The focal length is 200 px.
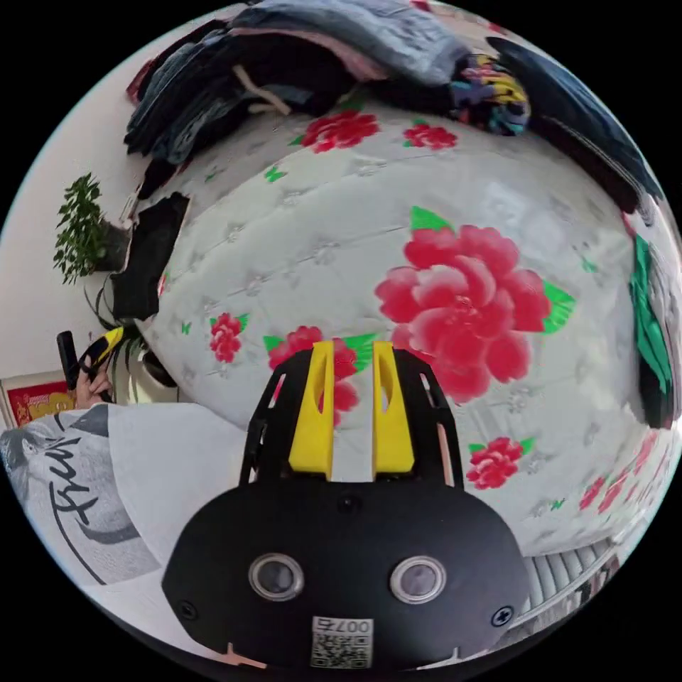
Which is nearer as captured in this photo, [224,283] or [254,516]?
[254,516]

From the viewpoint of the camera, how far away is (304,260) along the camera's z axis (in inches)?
9.45

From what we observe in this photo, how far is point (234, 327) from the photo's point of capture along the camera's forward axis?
0.278 metres

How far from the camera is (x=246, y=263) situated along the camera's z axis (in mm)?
269

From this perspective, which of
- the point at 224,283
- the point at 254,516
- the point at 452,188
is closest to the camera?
the point at 254,516

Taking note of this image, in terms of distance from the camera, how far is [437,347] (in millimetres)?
197

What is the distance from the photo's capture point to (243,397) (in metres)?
0.279

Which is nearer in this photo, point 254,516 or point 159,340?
point 254,516

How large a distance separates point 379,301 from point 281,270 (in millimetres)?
137

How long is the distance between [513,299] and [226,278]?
0.397m

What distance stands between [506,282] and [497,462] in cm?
21.4

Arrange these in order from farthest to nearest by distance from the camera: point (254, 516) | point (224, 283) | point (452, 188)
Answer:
point (224, 283) → point (452, 188) → point (254, 516)

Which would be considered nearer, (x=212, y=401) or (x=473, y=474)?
(x=473, y=474)

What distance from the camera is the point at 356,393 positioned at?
228 mm

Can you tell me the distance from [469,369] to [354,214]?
229mm

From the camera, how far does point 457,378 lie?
0.192m

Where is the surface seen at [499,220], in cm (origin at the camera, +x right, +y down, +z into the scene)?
(19.4, -15.4, 16.3)

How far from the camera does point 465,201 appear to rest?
174 millimetres

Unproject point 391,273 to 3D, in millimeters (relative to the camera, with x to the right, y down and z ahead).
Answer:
(58, -83, 209)

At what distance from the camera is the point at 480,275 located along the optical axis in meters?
0.178

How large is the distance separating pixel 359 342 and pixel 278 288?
129 mm

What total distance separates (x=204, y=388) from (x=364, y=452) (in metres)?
0.289

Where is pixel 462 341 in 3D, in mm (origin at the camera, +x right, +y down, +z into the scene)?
(131, -7, 189)
